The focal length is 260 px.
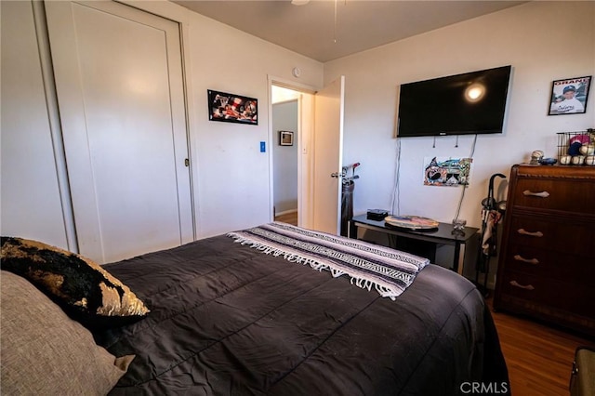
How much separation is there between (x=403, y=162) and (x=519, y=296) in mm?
1578

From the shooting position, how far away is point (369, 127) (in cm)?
320

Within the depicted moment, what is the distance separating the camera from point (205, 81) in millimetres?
2535

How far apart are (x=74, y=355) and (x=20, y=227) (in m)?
1.81

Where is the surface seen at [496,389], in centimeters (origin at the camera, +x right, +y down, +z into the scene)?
(93, 89, 122)

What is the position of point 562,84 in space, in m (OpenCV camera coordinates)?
(2.05, -0.88, 2.03)

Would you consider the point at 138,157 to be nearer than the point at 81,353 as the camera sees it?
No

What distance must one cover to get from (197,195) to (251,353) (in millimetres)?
2072

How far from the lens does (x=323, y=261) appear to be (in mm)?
1352

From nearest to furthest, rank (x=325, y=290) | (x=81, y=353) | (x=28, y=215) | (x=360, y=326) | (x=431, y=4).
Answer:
(x=81, y=353) → (x=360, y=326) → (x=325, y=290) → (x=28, y=215) → (x=431, y=4)

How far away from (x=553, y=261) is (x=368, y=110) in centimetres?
223

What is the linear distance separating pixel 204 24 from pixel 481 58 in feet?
8.43

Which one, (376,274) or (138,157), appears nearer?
(376,274)

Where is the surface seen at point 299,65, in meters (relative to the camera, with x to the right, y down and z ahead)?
(0.03, -1.68, 3.34)

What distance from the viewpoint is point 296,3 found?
1.84 meters

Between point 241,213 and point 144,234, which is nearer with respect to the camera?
point 144,234

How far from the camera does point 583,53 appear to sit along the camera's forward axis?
6.43 ft

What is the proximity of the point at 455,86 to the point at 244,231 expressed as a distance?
7.76ft

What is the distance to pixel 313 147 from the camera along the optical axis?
375 cm

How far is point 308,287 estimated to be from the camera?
1109mm

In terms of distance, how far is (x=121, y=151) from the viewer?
2.12 metres

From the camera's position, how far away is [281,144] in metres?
5.52

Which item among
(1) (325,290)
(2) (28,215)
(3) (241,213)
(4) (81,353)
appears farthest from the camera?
(3) (241,213)
